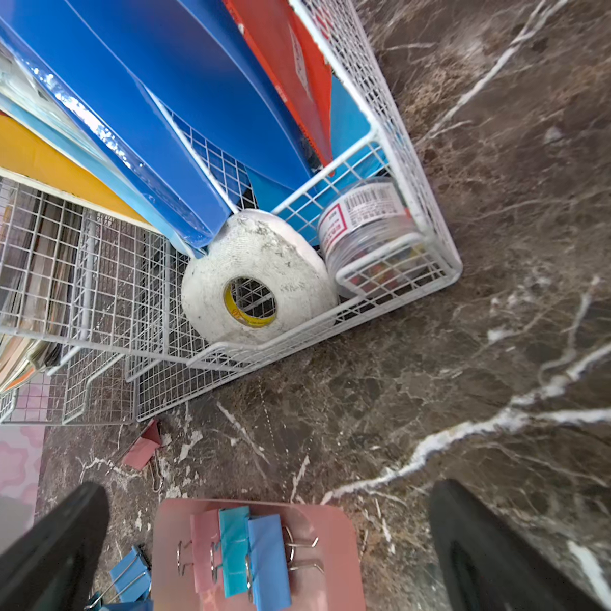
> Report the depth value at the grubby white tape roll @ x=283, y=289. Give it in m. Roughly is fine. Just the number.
0.23
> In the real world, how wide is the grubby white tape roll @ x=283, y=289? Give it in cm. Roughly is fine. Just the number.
8
